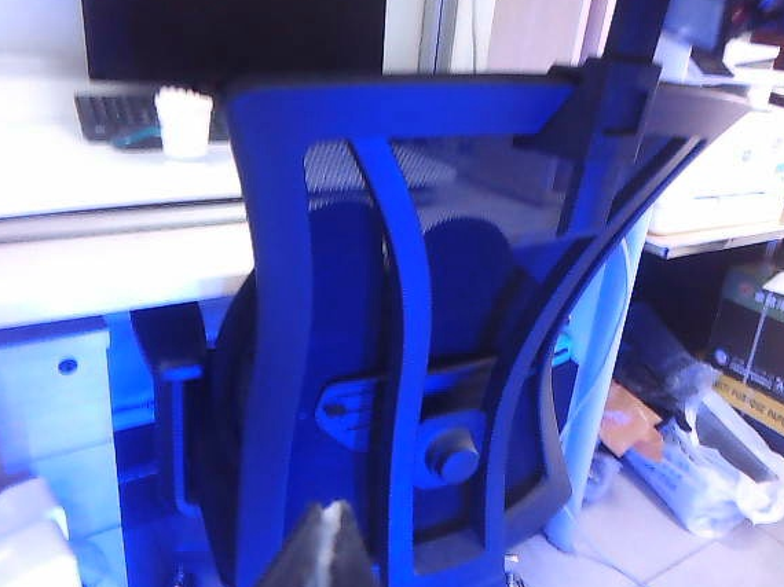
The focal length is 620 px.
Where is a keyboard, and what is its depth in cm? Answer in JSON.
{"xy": [107, 117], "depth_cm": 101.6}
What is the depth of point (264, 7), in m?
1.120
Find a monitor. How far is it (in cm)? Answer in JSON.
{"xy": [202, 11], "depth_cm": 108.0}
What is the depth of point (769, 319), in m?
1.424
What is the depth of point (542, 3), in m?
1.016
